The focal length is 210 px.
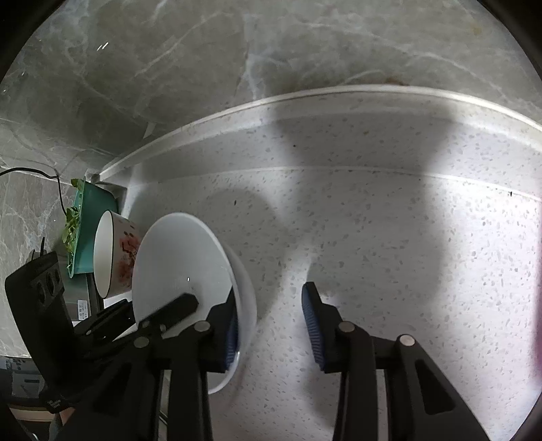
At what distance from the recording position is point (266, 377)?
6.73 inches

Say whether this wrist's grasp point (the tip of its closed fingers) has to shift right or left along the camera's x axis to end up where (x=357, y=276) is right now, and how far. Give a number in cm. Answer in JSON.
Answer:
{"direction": "right", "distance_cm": 6.4}

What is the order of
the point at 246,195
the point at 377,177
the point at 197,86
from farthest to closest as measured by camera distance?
the point at 246,195 > the point at 377,177 > the point at 197,86

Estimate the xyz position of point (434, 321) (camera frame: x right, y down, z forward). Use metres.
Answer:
(0.124, 0.066, 0.111)

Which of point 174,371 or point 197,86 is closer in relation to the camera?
point 174,371

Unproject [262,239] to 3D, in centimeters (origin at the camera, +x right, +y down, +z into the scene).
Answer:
(-0.8, 0.3, 18.8)

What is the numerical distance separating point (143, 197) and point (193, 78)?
0.266m

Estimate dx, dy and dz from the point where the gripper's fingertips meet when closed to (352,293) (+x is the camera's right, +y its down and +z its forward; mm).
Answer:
(61, 8, 17)

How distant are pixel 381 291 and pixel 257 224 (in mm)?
123

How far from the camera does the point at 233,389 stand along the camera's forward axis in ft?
0.614

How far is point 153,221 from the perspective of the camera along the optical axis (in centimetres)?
28.0

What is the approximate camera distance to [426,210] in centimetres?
12.4

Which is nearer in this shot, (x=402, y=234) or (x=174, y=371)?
(x=174, y=371)

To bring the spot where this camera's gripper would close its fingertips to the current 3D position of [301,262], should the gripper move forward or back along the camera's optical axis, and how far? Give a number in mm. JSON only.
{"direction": "forward", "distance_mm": 40}

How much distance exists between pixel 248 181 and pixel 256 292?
107 mm

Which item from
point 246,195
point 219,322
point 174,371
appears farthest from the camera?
point 246,195

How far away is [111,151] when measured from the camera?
8.75 inches

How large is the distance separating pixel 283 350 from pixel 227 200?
0.158 metres

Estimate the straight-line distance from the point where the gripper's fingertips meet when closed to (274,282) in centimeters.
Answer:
4.9

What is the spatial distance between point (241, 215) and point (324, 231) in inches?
3.32

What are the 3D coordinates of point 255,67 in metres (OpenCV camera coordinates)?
(-0.010, -0.105, 0.098)

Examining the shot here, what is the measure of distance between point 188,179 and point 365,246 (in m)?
0.223

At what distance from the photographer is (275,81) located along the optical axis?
0.110 metres

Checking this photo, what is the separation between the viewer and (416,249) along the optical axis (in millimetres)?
126

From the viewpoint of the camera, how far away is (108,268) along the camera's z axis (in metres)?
0.247

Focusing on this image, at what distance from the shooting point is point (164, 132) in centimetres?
18.6

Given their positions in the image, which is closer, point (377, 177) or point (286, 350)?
point (377, 177)
